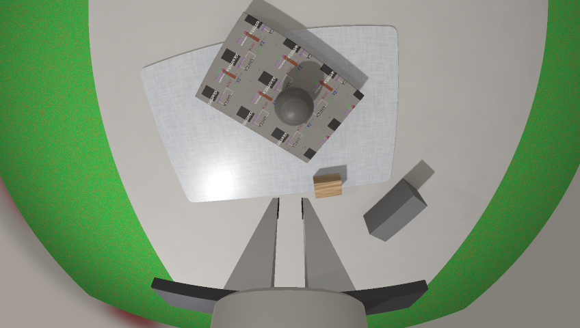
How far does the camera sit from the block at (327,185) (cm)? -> 33.9 centimeters.
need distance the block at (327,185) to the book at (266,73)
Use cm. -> 18.7 centimeters.
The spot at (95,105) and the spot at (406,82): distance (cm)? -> 160.0 centimeters.
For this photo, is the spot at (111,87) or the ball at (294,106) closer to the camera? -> The ball at (294,106).
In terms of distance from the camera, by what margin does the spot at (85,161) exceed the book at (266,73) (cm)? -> 98.1 centimeters.
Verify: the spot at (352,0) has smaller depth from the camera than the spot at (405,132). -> Yep.
